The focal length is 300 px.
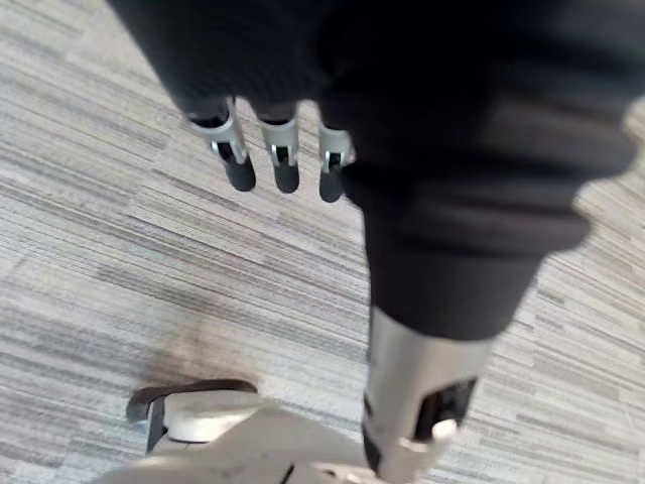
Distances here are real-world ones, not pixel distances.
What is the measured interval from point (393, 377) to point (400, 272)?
0.120ft

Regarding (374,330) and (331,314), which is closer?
(374,330)

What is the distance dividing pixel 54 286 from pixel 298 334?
1.194ft

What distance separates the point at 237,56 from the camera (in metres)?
0.063

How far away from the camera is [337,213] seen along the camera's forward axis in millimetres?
600

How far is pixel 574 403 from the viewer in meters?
0.714

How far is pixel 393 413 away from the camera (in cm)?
9.5

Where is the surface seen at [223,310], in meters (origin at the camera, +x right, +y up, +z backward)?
(-0.176, -0.096, -0.497)

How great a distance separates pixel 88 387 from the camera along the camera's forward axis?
1.408ft

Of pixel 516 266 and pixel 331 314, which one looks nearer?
pixel 516 266

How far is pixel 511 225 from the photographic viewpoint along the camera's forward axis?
0.194ft

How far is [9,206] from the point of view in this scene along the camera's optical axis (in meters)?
0.436

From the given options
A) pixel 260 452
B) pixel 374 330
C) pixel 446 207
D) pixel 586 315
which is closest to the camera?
pixel 446 207

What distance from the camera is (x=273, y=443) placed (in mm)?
219

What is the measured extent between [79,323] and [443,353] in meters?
0.538

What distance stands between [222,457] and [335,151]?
0.199m

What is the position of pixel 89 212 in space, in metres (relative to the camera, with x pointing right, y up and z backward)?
(-0.369, 0.060, -0.466)

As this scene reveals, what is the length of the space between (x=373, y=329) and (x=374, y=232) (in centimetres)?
4.0

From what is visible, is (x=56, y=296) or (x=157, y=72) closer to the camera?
(x=157, y=72)

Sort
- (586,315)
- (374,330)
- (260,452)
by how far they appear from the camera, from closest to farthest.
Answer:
(374,330) < (260,452) < (586,315)

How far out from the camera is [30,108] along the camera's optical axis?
467 mm

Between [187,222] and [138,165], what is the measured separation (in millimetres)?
119

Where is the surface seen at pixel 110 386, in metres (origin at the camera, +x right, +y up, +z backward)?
(-0.315, -0.193, -0.437)
